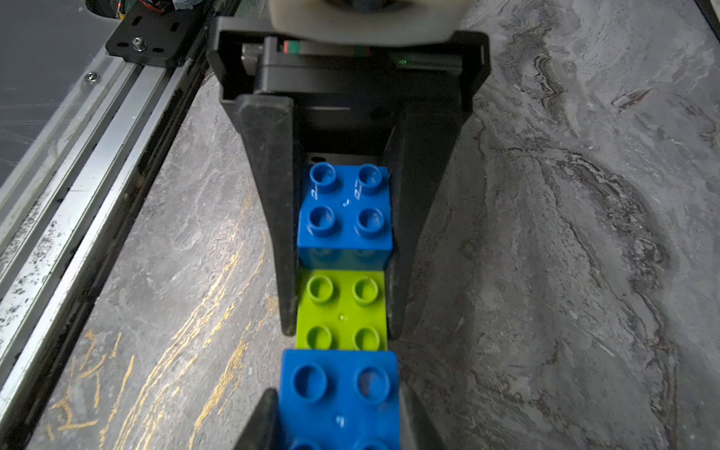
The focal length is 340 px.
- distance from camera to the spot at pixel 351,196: 4.8 inches
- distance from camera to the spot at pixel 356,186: 4.8 inches
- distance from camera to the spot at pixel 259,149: 4.5 inches
